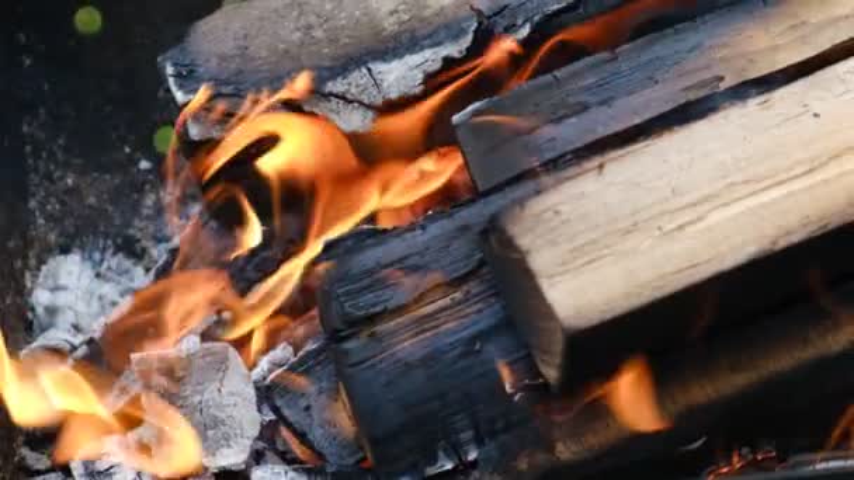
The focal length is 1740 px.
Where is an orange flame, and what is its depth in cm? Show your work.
Position in the image: (635, 397)
Edge pixels: (624, 364), (648, 431)
Span in pixels = √((648 - 624)² + (431 - 364)²) = 71 px
True span ≈ 3.0 cm
Depth = focal length × true span / span in pixels = 1740 × 3.0 / 71 = 73.5 cm
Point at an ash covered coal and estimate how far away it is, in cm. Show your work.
Position in the image: (82, 291)
Edge pixels: (33, 319), (136, 261)
Span in pixels = √((136 - 33)² + (319 - 261)²) = 118 px
True span ≈ 6.5 cm
Depth = focal length × true span / span in pixels = 1740 × 6.5 / 118 = 95.8 cm
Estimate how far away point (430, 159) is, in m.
0.839
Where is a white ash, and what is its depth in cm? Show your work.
Position in the image: (207, 397)
Edge pixels: (166, 351), (250, 449)
Span in pixels = √((250 - 166)² + (449 - 351)²) = 129 px
True span ≈ 6.1 cm
Depth = focal length × true span / span in pixels = 1740 × 6.1 / 129 = 82.3 cm
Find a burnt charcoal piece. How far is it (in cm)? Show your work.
Position in the image: (313, 406)
Edge pixels: (290, 362), (349, 466)
Span in pixels = √((349 - 290)² + (466 - 362)²) = 120 px
True span ≈ 5.3 cm
Depth = focal length × true span / span in pixels = 1740 × 5.3 / 120 = 76.8 cm
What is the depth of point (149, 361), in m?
0.831
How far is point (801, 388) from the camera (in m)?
0.740
